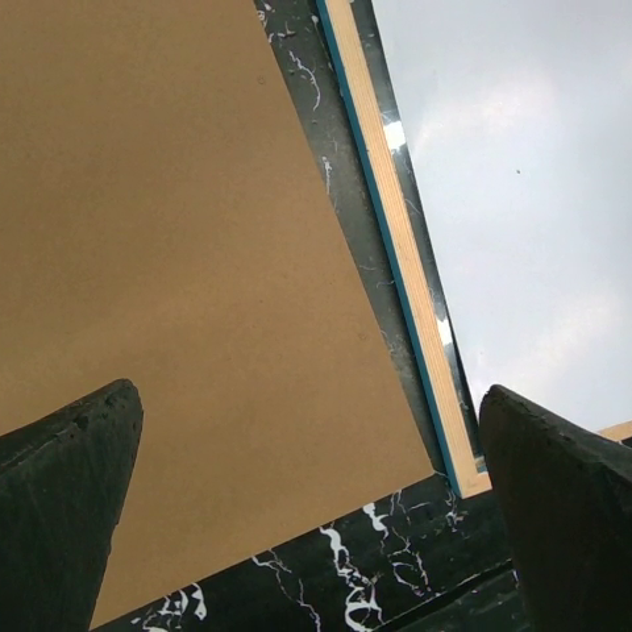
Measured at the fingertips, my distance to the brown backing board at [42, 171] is 283 millimeters.
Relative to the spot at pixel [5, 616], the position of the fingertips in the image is higher.
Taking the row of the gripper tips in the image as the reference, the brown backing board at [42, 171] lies above it.
